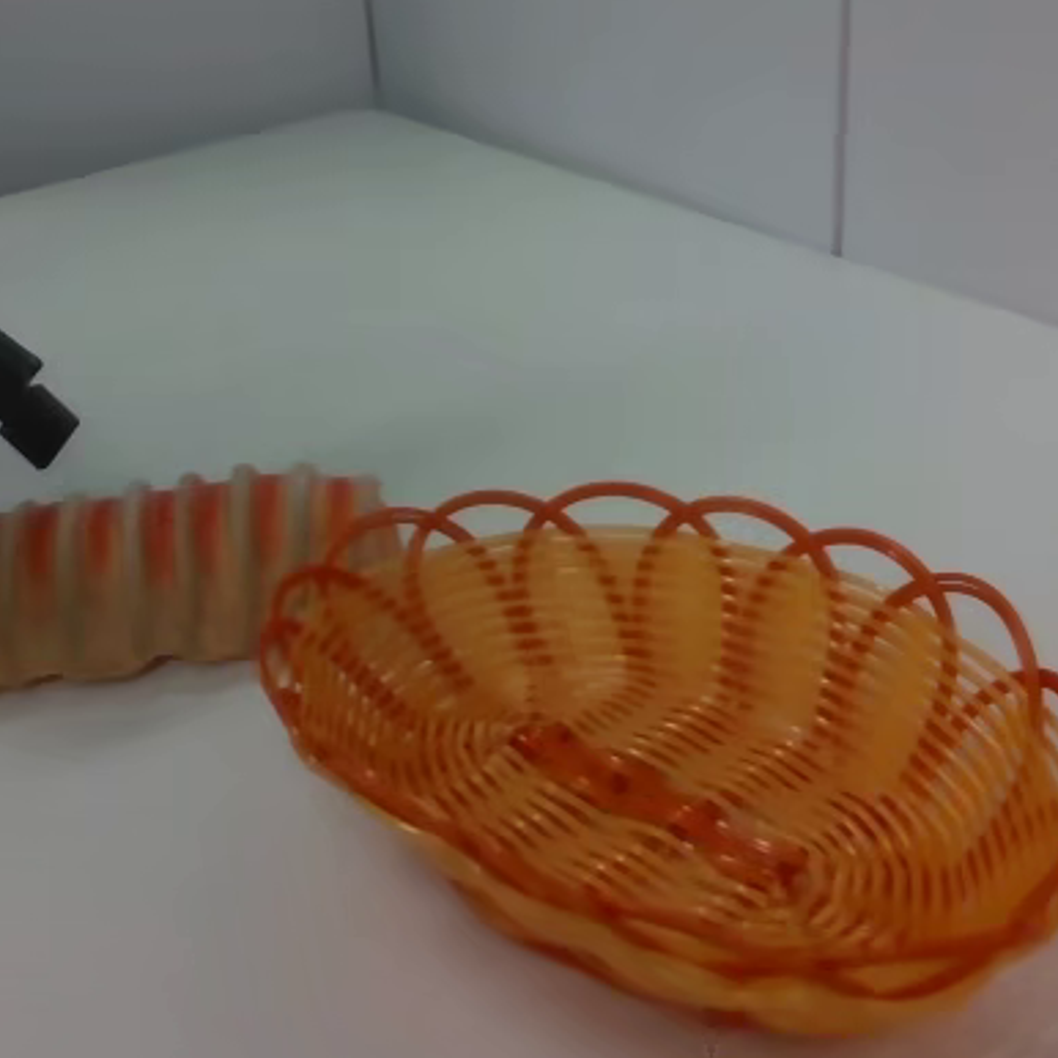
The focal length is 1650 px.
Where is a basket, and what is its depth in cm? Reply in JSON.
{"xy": [675, 741], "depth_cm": 38.1}
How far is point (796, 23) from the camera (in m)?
0.667
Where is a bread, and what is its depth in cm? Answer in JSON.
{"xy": [130, 568], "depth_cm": 45.0}
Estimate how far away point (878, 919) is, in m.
0.323
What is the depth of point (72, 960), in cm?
36.1
